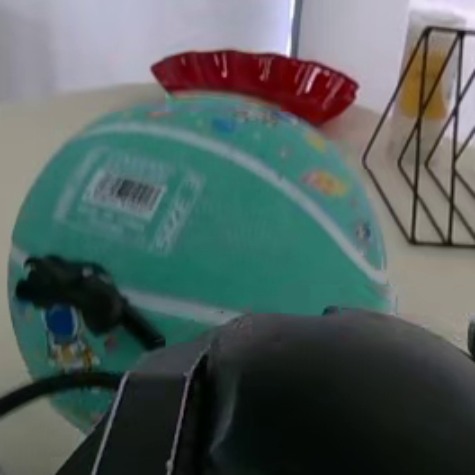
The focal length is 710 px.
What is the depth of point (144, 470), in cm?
6.3
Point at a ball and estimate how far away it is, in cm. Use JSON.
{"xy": [215, 206], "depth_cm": 25.4}
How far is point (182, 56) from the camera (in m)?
0.895
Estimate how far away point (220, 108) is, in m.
0.285
